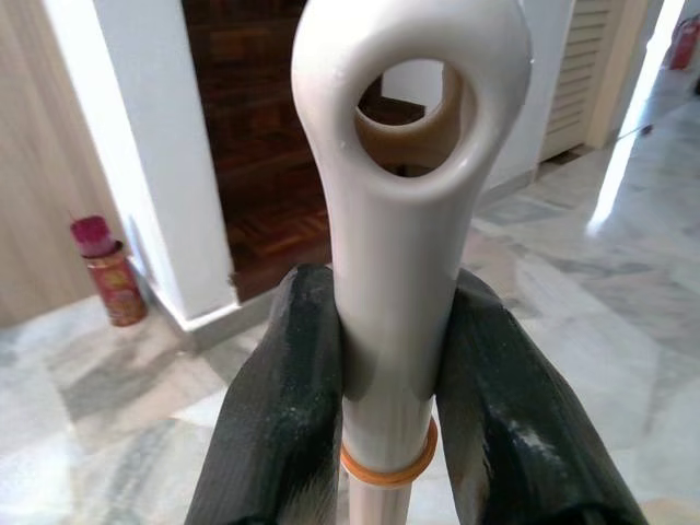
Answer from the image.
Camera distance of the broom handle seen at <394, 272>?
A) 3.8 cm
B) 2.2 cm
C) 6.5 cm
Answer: C
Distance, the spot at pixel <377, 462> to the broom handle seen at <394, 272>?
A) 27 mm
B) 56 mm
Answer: B
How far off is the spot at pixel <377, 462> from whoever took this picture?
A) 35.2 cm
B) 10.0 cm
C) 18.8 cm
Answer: B
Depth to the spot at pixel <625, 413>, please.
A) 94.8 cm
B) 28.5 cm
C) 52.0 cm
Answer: A
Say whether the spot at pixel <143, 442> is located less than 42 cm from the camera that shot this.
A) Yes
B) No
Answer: B
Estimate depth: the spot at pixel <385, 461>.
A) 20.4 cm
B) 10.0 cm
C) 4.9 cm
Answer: B
